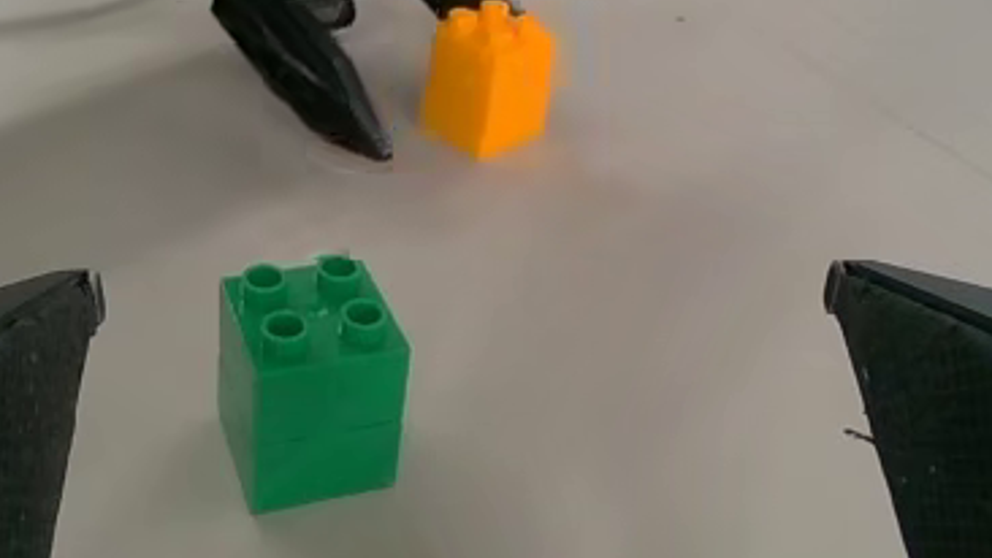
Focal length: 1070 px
Query: I'd like to know the width of the orange-yellow cube at [494, 55]. Report lengths in millimeters. Roughly is fine. Leave out the unit.
Result: 41
Query: What is the distance between the green cube at [313, 345] and the orange-yellow cube at [494, 55], measured point to point (millimeters)? Roughly is fine. Leave out the unit.
Result: 155
Query: need width of the green cube at [313, 345]
Report lengths in millimeters. Roughly is fine. Leave out the unit.
Result: 40
Query: how far away is the orange-yellow cube at [494, 55] from the camera in this shot
Report lengths in millimeters. Roughly is fine. Leave out the unit.
Result: 336
Query: What's the range from the camera to the green cube at [313, 345] (millimeters)? Roughly is fine. Leave out the unit.
Result: 208
